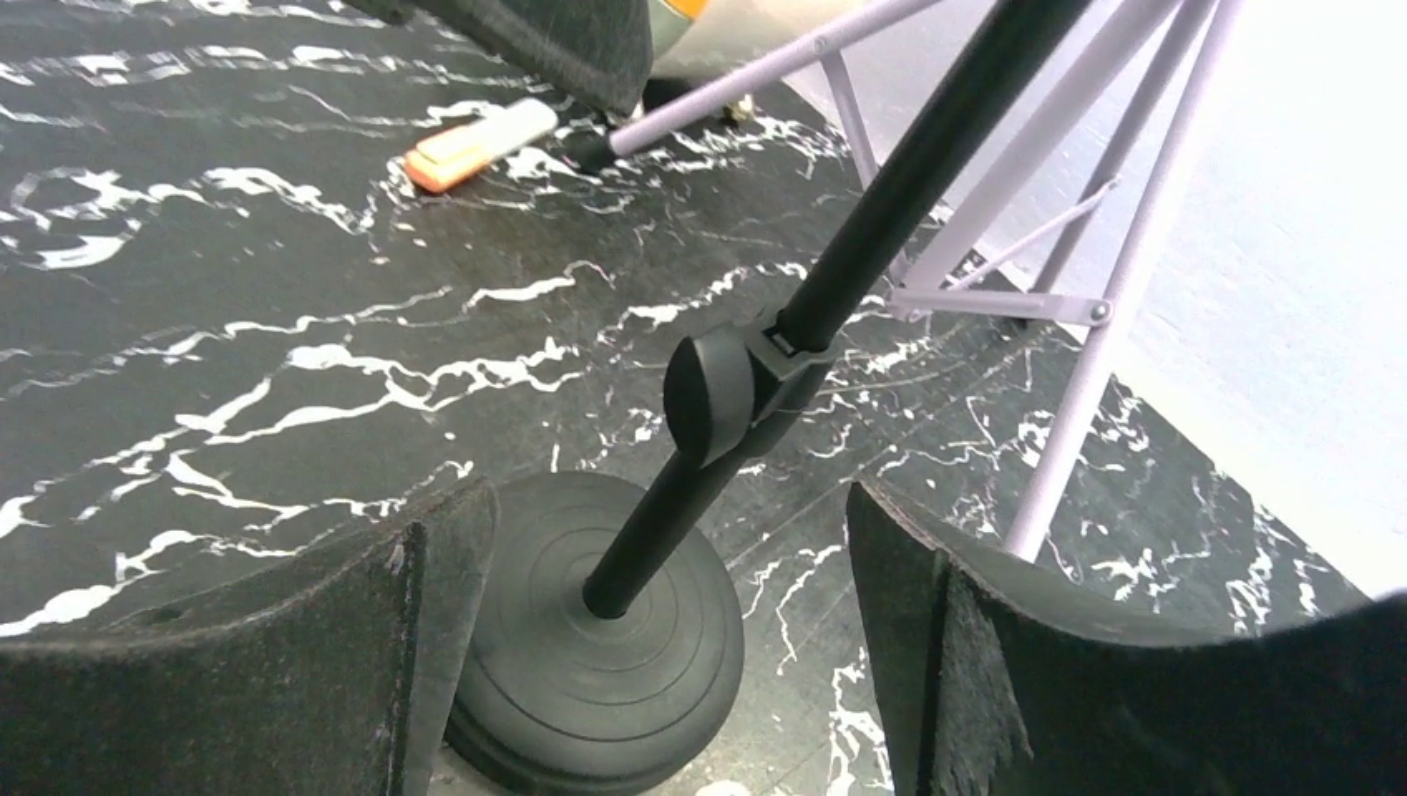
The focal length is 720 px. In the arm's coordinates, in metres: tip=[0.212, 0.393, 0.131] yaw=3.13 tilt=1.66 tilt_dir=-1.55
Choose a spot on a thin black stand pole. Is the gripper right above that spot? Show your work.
Thin black stand pole: at (921, 161)
Where the gripper would land: (667, 490)
Error right in the picture ≈ 0.017 m
Error up in the picture ≈ 0.020 m
Picture right, in the arm's axes = (cos(yaw), sin(yaw)) = (cos(3.13), sin(3.13)) = (-1.000, 0.012)
Picture up, in the arm's axes = (-sin(yaw), cos(yaw)) = (-0.012, -1.000)
Move = error right × picture right + error up × picture up = 0.017 × (-1.000, 0.012) + 0.020 × (-0.012, -1.000) = (-0.017, -0.020) m
Goal = tip + move = (0.212, 0.393) + (-0.017, -0.020) = (0.195, 0.373) m
Distance to move = √((-0.017)² + (-0.020)²) = 0.026 m
Lined up (within 0.02 m)? 0.026 ≥ 0.02, so no
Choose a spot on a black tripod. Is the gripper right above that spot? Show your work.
Black tripod: at (603, 667)
Where the gripper would land: (667, 490)
Error right in the picture ≈ 0.017 m, after correcting for the viewing angle (in raw pixels, the point is left of the landing spot)
Error up in the picture ≈ 0.007 m, after correcting for the viewing angle (in raw pixels, the point is below the landing spot)
Picture right, in the arm's axes = (cos(yaw), sin(yaw)) = (cos(3.13), sin(3.13)) = (-1.000, 0.012)
Picture up, in the arm's axes = (-sin(yaw), cos(yaw)) = (-0.012, -1.000)
Move = error right × picture right + error up × picture up = 0.017 × (-1.000, 0.012) + 0.007 × (-0.012, -1.000) = (-0.017, -0.007) m
Goal = tip + move = (0.212, 0.393) + (-0.017, -0.007) = (0.195, 0.386) m
Distance to move = √((-0.017)² + (-0.007)²) = 0.018 m
Lined up (within 0.02 m)? 0.018 < 0.02, so yes
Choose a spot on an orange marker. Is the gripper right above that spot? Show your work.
Orange marker: at (462, 150)
Where the gripper would land: (667, 490)
Error right in the picture ≈ -0.084 m
Error up in the picture ≈ 0.263 m
Picture right, in the arm's axes = (cos(yaw), sin(yaw)) = (cos(3.13), sin(3.13)) = (-1.000, 0.012)
Picture up, in the arm's axes = (-sin(yaw), cos(yaw)) = (-0.012, -1.000)
Move = error right × picture right + error up × picture up = -0.084 × (-1.000, 0.012) + 0.263 × (-0.012, -1.000) = (0.081, -0.264) m
Goal = tip + move = (0.212, 0.393) + (0.081, -0.264) = (0.293, 0.129) m
Distance to move = √(0.081² + (-0.264)²) = 0.276 m
Lined up (within 0.02 m)? 0.276 ≥ 0.02, so no
